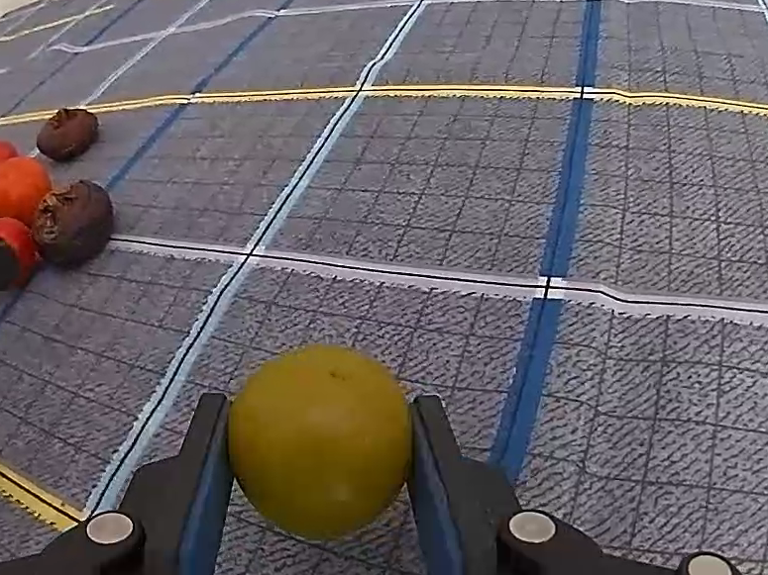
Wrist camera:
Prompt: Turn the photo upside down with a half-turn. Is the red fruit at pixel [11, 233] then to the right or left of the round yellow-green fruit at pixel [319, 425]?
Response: Right

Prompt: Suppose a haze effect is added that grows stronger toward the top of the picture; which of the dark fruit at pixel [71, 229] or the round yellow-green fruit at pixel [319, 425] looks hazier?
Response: The dark fruit

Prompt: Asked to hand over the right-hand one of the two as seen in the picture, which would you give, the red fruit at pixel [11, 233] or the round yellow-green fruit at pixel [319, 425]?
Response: The round yellow-green fruit

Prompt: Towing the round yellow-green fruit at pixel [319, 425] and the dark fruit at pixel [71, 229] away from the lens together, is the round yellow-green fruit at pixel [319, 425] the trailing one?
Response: Yes

